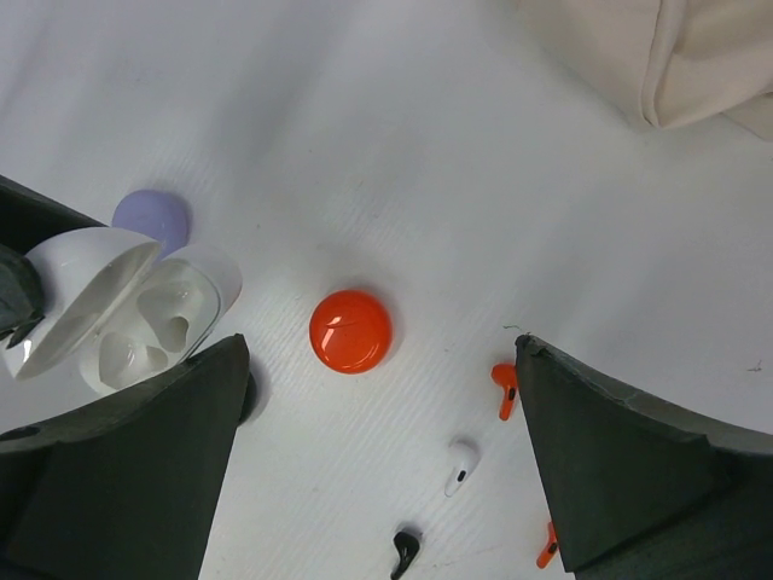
open case (x, y): [122, 319]
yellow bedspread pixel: Yellow bedspread not visible.
